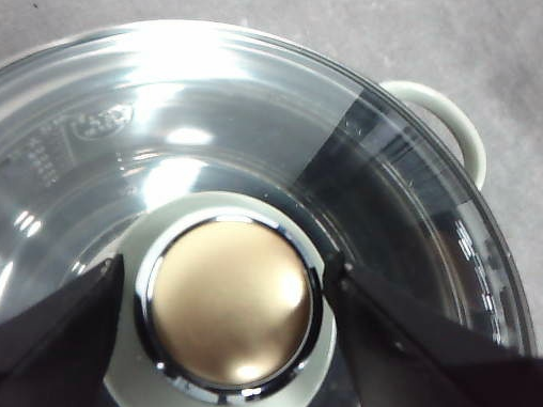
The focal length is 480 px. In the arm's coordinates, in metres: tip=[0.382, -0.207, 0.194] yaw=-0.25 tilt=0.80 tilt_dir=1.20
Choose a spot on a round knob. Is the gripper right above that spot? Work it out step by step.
Round knob: at (231, 292)
Spot straight below the gripper: (225, 268)
Gap right in the picture ≈ -0.001 m
Gap up in the picture ≈ -0.008 m
Picture right, in the arm's axes = (cos(yaw), sin(yaw)) = (cos(-0.25), sin(-0.25)) = (0.969, -0.247)
Picture up, in the arm's axes = (-sin(yaw), cos(yaw)) = (0.247, 0.969)
Move = gap right · picture right + gap up · picture up = -0.001 · (0.969, -0.247) + (-0.008) · (0.247, 0.969) = (-0.003, -0.008) m
Target = tip + move = (0.382, -0.207) + (-0.003, -0.008) = (0.379, -0.215) m
Distance to move = √((-0.003)² + (-0.008)²) = 0.009 m
Lined up (within 0.02 m)? 0.009 < 0.02, so yes
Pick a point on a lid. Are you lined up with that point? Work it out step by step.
Lid: at (112, 124)
Spot straight below the gripper: (225, 268)
Gap right in the picture ≈ -0.044 m
Gap up in the picture ≈ 0.078 m
Picture right, in the arm's axes = (cos(yaw), sin(yaw)) = (cos(-0.25), sin(-0.25)) = (0.969, -0.247)
Picture up, in the arm's axes = (-sin(yaw), cos(yaw)) = (0.247, 0.969)
Move = gap right · picture right + gap up · picture up = -0.044 · (0.969, -0.247) + 0.078 · (0.247, 0.969) = (-0.023, 0.086) m
Target = tip + move = (0.382, -0.207) + (-0.023, 0.086) = (0.359, -0.121) m
Distance to move = √((-0.023)² + 0.086²) = 0.089 m
Lined up (within 0.02 m)? 0.089 ≥ 0.02, so no
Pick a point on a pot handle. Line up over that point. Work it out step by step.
Pot handle: at (416, 94)
Spot straight below the gripper: (225, 268)
Gap right in the picture ≈ 0.098 m
Gap up in the picture ≈ 0.099 m
Picture right, in the arm's axes = (cos(yaw), sin(yaw)) = (cos(-0.25), sin(-0.25)) = (0.969, -0.247)
Picture up, in the arm's axes = (-sin(yaw), cos(yaw)) = (0.247, 0.969)
Move = gap right · picture right + gap up · picture up = 0.098 · (0.969, -0.247) + 0.099 · (0.247, 0.969) = (0.119, 0.072) m
Target = tip + move = (0.382, -0.207) + (0.119, 0.072) = (0.501, -0.135) m
Distance to move = √(0.119² + 0.072²) = 0.139 m
Lined up already (within 0.02 m)? 0.139 ≥ 0.02, so no
